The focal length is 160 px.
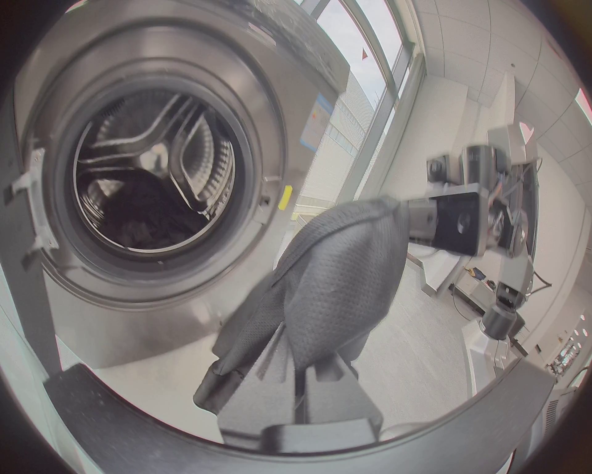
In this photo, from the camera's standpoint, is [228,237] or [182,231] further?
[182,231]

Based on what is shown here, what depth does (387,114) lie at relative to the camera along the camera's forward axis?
1.426m

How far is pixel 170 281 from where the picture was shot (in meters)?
0.254

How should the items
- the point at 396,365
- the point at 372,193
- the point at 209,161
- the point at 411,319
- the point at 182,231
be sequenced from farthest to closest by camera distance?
the point at 372,193 → the point at 411,319 → the point at 396,365 → the point at 209,161 → the point at 182,231

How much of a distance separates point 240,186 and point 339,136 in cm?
145.1

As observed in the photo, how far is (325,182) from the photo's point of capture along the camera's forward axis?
160.6 cm

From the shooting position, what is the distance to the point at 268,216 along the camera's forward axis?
359 millimetres

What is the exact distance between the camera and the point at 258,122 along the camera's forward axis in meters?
0.225

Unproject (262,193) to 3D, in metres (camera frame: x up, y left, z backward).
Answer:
(0.089, 0.067, -0.316)

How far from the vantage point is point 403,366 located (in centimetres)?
54.5

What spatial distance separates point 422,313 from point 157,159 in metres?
1.772

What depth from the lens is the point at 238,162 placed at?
0.258 metres

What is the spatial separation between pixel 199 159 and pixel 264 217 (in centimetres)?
32.6

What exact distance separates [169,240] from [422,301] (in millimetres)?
1811

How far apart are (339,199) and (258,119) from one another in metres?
1.864

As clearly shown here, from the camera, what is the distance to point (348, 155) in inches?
63.94

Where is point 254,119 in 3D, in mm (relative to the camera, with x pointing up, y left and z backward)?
(187, 66, -218)

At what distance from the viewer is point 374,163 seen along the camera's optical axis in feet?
5.716

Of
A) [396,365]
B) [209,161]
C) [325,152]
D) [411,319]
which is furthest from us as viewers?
[325,152]

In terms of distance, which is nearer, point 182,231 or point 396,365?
point 182,231

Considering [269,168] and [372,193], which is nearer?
[269,168]

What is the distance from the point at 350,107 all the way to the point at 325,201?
1034 mm

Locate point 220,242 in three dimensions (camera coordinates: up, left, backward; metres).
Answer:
(-0.011, 0.153, -0.309)
